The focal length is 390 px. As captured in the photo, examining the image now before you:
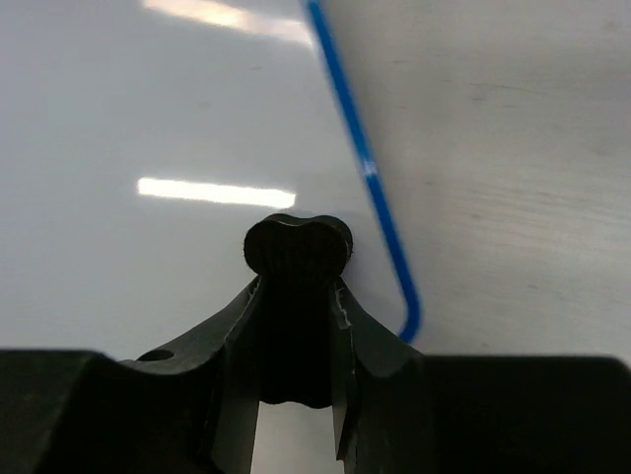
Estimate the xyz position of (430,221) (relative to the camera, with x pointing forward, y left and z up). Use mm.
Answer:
(160, -47, 9)

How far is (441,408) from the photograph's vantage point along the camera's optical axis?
3.2 centimetres

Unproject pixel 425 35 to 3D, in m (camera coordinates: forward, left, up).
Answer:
(0.164, -0.047, 0.089)

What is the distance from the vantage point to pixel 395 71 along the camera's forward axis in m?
0.169

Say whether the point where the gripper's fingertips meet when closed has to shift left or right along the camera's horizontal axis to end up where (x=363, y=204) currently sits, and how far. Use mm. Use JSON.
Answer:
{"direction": "right", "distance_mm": 27}

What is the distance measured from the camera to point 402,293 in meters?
0.163

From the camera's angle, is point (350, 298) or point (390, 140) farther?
point (390, 140)

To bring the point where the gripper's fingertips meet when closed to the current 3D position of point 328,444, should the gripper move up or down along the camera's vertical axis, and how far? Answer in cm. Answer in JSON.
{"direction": "down", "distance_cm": 7.6}

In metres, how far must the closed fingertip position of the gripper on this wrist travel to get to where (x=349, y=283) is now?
0.032

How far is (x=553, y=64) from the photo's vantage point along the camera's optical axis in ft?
0.465

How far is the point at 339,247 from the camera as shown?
5.20 inches

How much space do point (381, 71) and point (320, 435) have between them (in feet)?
0.550

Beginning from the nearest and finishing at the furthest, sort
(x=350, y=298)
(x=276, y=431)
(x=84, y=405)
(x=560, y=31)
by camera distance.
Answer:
1. (x=84, y=405)
2. (x=350, y=298)
3. (x=560, y=31)
4. (x=276, y=431)

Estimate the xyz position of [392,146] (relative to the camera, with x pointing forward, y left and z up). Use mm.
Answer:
(169, -34, 42)

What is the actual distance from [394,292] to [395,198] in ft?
0.132

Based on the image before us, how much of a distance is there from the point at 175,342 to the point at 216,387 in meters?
0.024

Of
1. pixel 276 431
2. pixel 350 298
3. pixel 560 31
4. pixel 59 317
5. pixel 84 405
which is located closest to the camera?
pixel 84 405

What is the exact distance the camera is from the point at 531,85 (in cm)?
14.5

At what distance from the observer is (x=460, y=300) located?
153 millimetres

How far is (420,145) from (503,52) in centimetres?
4.6

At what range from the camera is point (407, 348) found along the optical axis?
0.082 meters

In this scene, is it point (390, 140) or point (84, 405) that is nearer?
point (84, 405)

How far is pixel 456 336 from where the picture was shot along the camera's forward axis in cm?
15.2

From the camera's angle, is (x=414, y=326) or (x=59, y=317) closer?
(x=414, y=326)

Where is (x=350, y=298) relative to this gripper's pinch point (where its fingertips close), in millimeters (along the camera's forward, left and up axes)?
(-30, -17, -1)

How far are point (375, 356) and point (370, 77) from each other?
0.137 metres
